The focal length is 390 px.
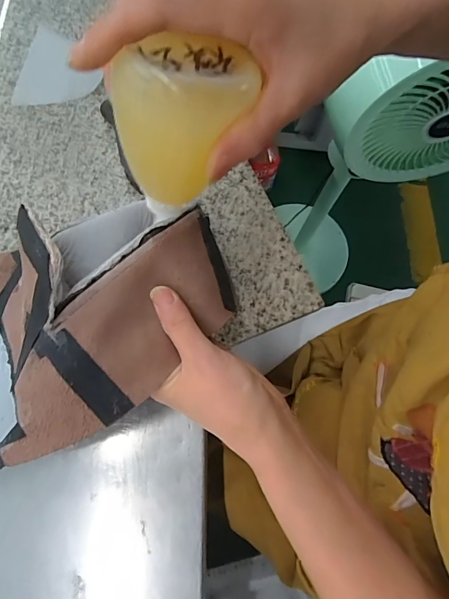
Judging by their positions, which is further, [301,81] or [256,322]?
[256,322]

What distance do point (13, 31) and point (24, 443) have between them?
0.44m

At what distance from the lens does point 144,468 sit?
0.31m

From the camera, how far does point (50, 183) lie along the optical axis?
0.36 metres

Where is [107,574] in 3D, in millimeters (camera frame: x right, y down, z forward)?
(-88, 204, 296)

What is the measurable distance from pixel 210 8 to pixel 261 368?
40.7cm

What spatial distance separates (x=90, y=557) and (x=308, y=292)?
10.68 inches

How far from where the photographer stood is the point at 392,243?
133.6 cm

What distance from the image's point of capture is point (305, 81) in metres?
0.17

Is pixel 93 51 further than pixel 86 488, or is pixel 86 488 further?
pixel 86 488

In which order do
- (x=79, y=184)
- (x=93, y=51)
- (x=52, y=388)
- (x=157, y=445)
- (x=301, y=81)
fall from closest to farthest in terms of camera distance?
(x=93, y=51) < (x=301, y=81) < (x=52, y=388) < (x=157, y=445) < (x=79, y=184)

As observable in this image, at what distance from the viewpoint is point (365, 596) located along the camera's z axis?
0.769ft

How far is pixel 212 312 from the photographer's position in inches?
10.35

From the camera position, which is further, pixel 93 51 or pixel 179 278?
pixel 179 278

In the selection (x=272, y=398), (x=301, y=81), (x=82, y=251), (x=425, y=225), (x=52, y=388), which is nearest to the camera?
(x=301, y=81)

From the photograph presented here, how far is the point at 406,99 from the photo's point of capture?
0.43 m

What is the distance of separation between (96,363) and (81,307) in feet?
0.11

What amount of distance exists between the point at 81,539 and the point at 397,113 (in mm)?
516

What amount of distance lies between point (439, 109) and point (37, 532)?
1.879ft

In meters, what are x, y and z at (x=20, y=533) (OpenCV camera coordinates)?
(-0.156, 0.176, 0.295)

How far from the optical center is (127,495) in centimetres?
30.9

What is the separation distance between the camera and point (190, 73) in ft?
0.51

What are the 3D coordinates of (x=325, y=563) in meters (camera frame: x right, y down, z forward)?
(0.058, 0.153, 0.240)
